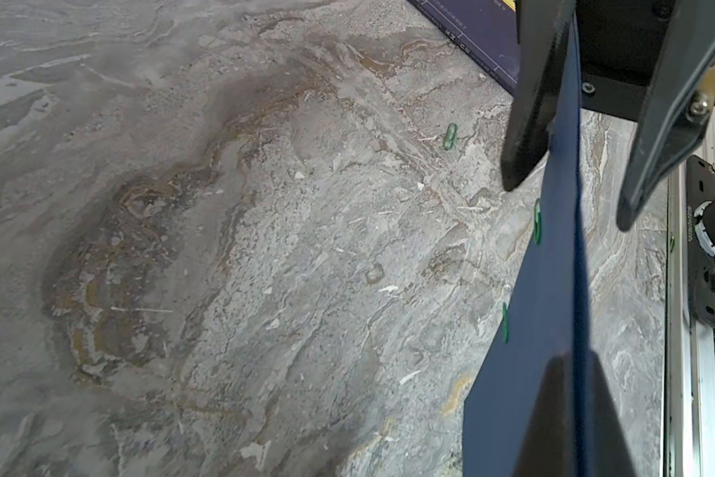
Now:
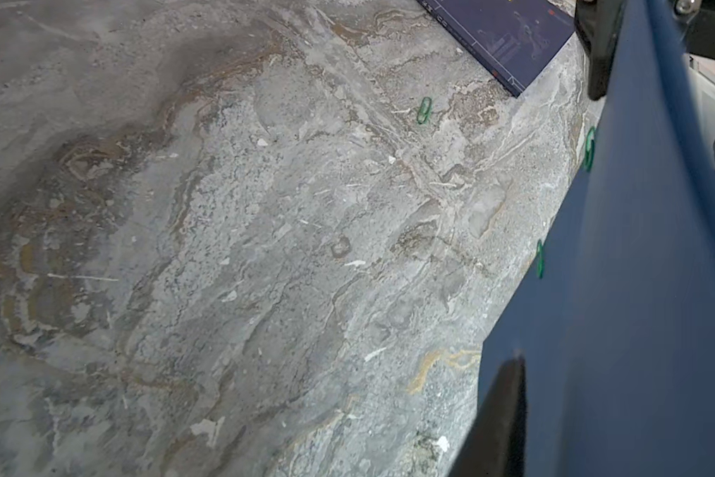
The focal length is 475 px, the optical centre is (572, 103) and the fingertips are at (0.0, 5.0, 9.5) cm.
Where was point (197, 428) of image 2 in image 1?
[246, 451]
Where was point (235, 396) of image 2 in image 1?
[280, 420]
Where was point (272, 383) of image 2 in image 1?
[314, 407]
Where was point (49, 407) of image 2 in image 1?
[114, 432]
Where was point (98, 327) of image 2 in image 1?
[156, 356]
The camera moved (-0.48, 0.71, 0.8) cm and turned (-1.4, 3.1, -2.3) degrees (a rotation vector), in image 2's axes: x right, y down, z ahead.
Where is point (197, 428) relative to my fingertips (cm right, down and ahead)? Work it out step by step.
Same point in image 1: (246, 451)
Lens distortion: small
With the camera's turn undone = (246, 451) rotated by (1.4, -3.1, 2.3) degrees = (199, 433)
Disparity in y = 433 - 428 = 5 px, too small to triangulate
Depth: about 23.0 cm
Right of the camera: about -18.2 cm
Down from the camera: about 14.7 cm
From the fingertips = (right, down, depth) - fingertips = (-18.2, 14.7, 23.0) - (0.0, 5.0, 9.5) = (-18.2, 9.7, 13.5) cm
Is that point where the fingertips would close? no
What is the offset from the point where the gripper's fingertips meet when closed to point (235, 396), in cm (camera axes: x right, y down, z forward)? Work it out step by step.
Same point in image 1: (280, 420)
Lens distortion: small
With the camera's turn undone = (280, 420) rotated by (1.4, -3.1, 2.3) degrees = (236, 402)
Disparity in y = 402 - 396 = 6 px, too small to triangulate
Depth: about 24.4 cm
Right of the camera: about -17.3 cm
Down from the camera: about 14.1 cm
From the fingertips = (right, down, depth) - fingertips = (-17.3, 14.1, 24.4) - (0.0, 5.0, 9.5) = (-17.3, 9.1, 14.9) cm
Is that point where the fingertips would close? no
